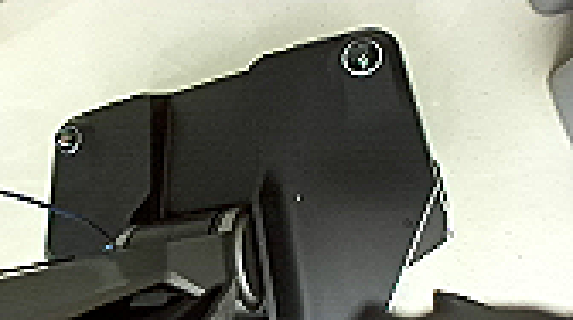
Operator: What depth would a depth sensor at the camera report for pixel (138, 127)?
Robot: The camera is 53.4cm from pixel (138, 127).
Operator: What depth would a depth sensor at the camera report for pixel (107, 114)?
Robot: The camera is 56.3cm from pixel (107, 114).
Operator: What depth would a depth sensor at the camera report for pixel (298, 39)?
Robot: The camera is 76.9cm from pixel (298, 39).
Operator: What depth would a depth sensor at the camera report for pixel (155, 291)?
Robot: The camera is 28.4cm from pixel (155, 291).
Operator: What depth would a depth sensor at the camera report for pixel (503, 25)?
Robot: The camera is 64.1cm from pixel (503, 25).
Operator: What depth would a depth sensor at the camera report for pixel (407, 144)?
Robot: The camera is 40.0cm from pixel (407, 144).
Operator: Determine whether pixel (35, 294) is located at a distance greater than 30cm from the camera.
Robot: No.
